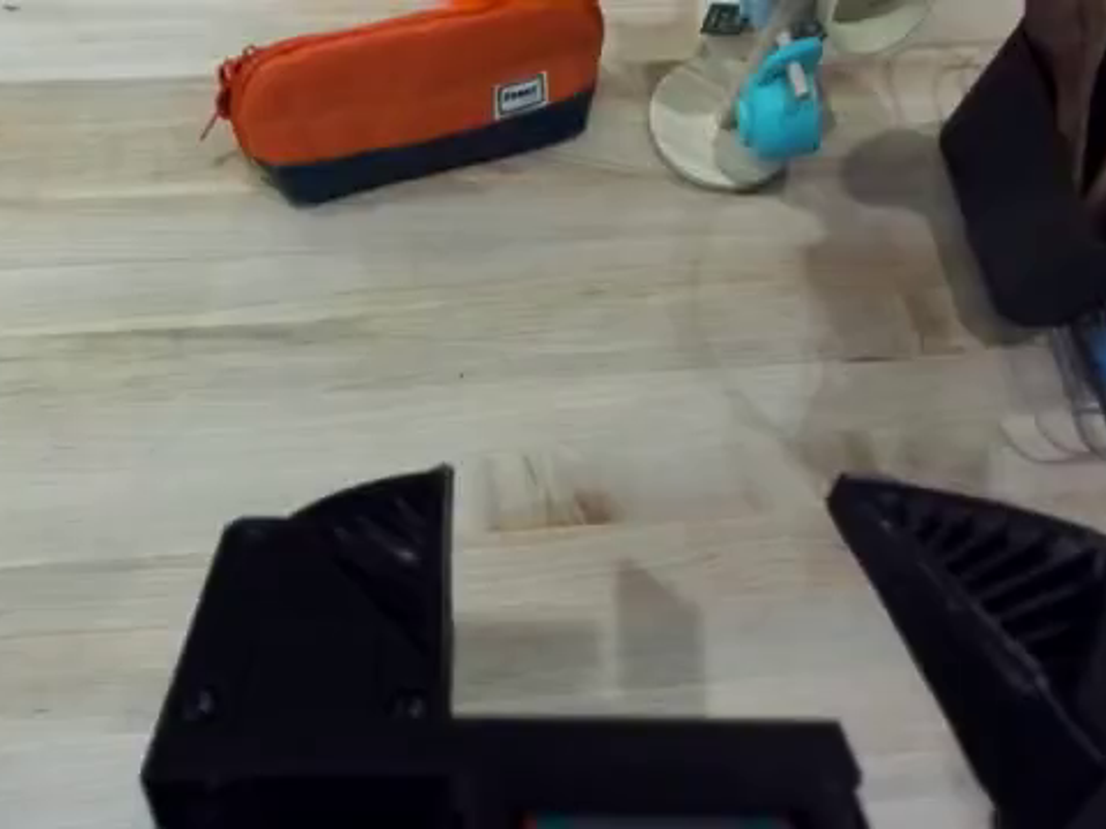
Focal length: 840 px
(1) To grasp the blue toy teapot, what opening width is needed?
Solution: About 4.4 cm
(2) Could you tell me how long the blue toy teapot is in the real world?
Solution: About 6.2 cm
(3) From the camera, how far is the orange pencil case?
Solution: About 49.4 cm
